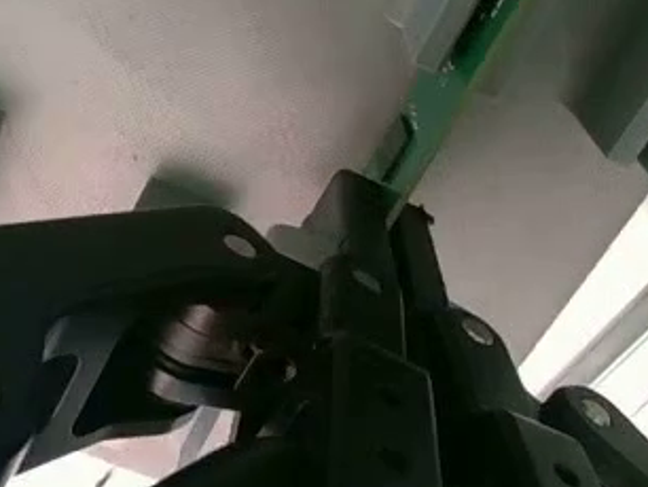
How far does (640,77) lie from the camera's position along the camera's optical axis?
147 millimetres

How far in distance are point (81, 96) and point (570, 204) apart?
0.096 metres

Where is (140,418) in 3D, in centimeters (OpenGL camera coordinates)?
(-2.4, -2.3, -10.9)

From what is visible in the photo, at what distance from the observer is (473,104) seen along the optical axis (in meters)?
0.157

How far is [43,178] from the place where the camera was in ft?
0.540

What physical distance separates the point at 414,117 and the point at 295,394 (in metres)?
0.070

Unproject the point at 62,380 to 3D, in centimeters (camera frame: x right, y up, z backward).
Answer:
(-3.0, -1.6, -9.6)

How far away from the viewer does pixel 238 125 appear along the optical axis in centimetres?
15.9

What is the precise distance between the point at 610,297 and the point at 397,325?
0.284 ft

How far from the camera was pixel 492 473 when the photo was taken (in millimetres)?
98

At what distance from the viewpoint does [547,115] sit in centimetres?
15.7

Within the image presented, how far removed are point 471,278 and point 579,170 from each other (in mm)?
31

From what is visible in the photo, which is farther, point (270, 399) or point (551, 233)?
point (551, 233)

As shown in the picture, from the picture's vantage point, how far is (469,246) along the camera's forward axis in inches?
6.73

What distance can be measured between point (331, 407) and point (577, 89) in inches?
3.66

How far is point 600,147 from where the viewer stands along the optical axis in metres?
0.150

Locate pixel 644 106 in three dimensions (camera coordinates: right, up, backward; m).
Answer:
(0.054, 0.023, -0.142)

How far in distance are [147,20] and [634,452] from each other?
107 millimetres

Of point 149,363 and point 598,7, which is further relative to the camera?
point 598,7

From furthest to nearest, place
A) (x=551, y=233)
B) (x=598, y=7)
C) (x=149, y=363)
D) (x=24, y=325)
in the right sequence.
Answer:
(x=551, y=233), (x=598, y=7), (x=149, y=363), (x=24, y=325)

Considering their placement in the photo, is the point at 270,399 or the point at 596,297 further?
the point at 596,297

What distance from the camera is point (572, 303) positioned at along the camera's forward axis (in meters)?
0.185

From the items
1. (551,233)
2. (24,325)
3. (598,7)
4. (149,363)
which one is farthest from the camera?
(551,233)
